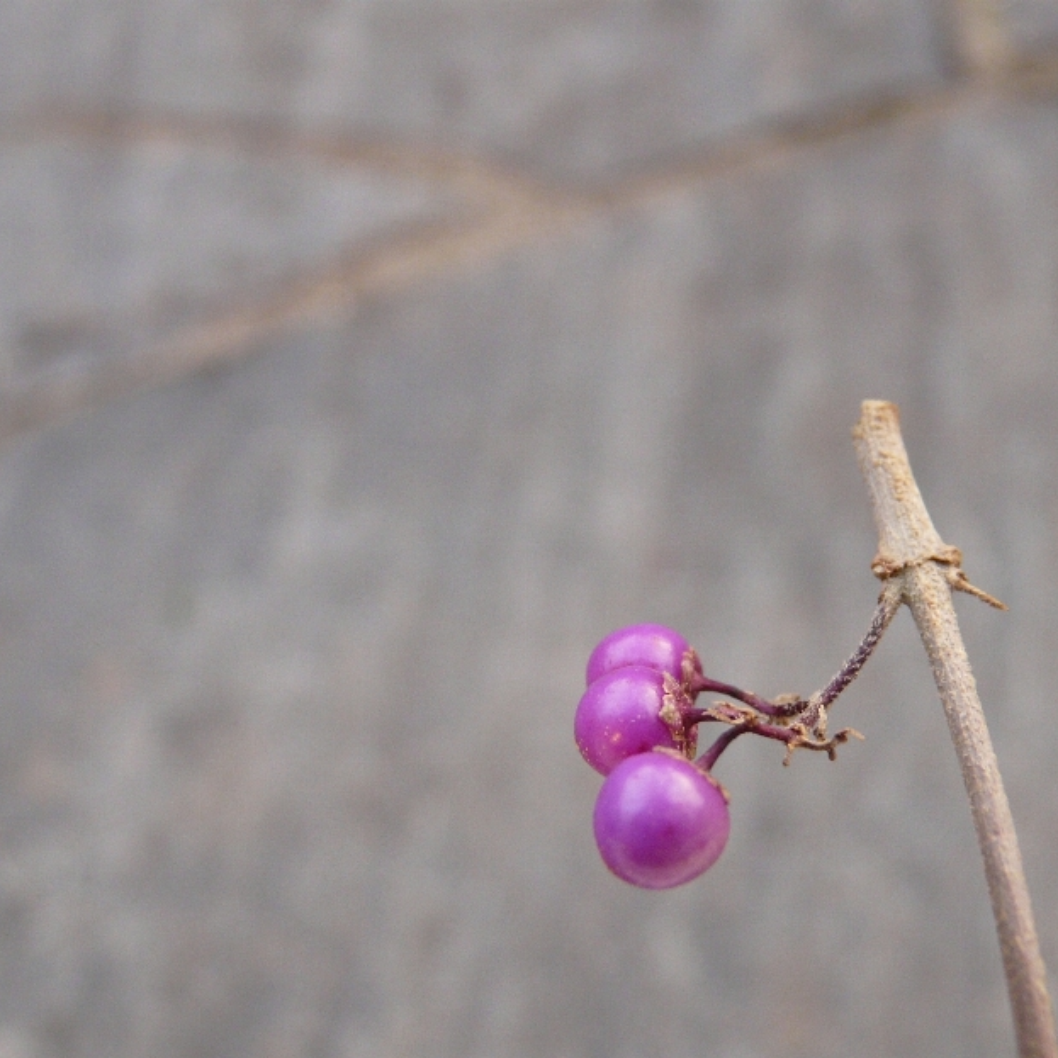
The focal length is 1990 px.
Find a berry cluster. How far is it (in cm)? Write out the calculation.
Location: (663, 748)
Edge pixels: (595, 829), (883, 602)
Span in pixels = √((883 − 595)² + (829 − 602)²) = 367 px
Actual span ≈ 1.1 cm
Distance = focal length × actual span ÷ span in pixels = 1990 × 1.1 ÷ 367 = 6.0 cm
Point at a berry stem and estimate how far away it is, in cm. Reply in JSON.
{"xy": [856, 658], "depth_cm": 5.5}
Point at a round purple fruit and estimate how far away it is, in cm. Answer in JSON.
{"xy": [659, 821], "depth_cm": 5.7}
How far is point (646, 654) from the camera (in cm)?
6.1
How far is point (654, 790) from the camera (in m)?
0.057
